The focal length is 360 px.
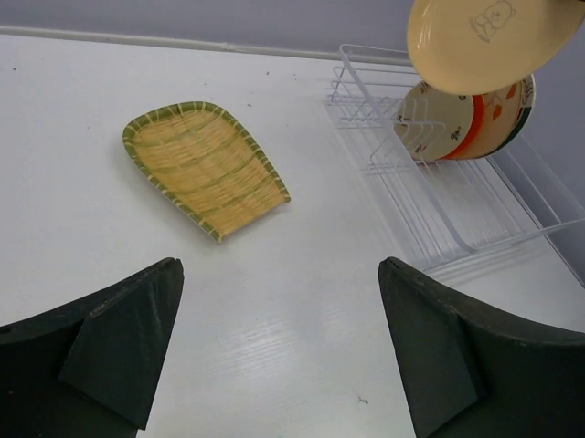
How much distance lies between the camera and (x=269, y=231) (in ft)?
1.589

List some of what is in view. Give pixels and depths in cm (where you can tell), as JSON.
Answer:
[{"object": "held plate", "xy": [484, 41], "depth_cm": 43.3}, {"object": "wire rack", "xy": [440, 210]}]

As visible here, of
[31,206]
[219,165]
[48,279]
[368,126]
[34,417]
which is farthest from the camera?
[368,126]

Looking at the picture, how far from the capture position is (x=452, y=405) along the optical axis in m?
0.084

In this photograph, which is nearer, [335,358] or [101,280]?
[101,280]

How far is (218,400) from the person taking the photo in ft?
1.170

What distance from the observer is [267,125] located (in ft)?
1.953

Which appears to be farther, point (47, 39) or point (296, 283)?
point (47, 39)

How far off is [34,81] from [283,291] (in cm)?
44.4

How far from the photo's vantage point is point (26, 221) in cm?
38.4

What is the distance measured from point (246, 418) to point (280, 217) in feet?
0.831

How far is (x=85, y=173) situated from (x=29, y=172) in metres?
0.057

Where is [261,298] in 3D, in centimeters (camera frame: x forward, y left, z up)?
(42.9, 4.0, -9.0)

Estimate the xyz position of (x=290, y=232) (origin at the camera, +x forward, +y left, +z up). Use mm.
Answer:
(495, 7, -11)

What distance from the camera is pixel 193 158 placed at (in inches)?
19.59

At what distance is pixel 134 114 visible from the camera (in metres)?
0.514

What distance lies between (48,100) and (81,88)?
0.049m

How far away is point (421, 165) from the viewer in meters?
0.683
